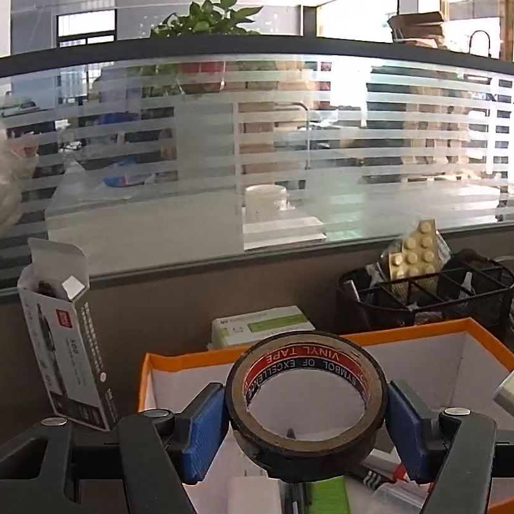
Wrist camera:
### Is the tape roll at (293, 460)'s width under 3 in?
yes

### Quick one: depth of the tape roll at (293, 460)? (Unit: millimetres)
The range from the camera to the tape roll at (293, 460) is 126 mm.

